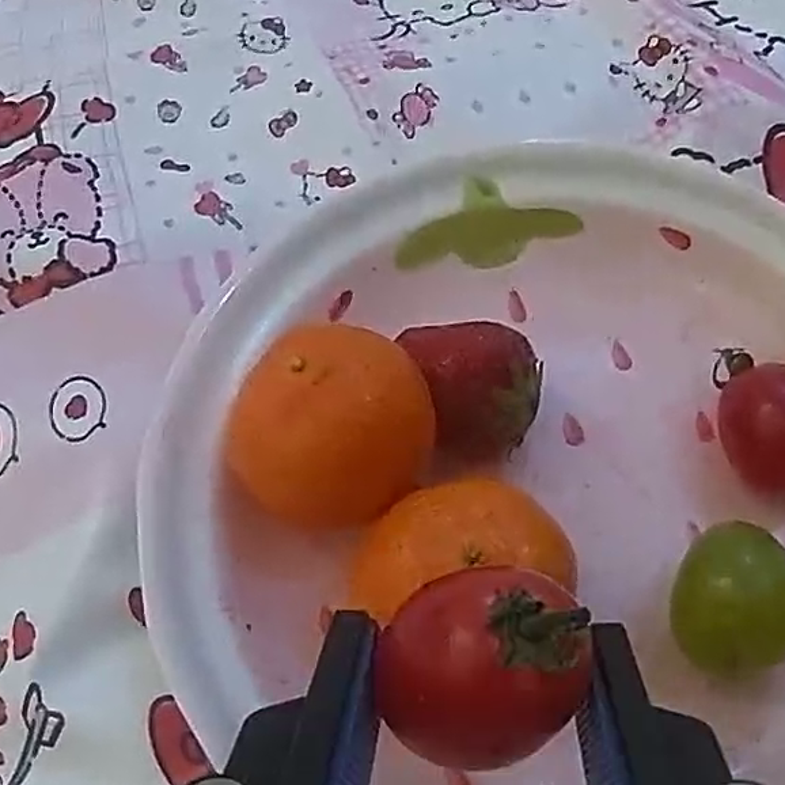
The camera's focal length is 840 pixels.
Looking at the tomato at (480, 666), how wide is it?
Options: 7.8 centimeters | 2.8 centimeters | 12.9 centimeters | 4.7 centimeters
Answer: 2.8 centimeters
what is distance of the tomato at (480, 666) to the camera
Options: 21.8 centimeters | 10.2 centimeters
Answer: 10.2 centimeters
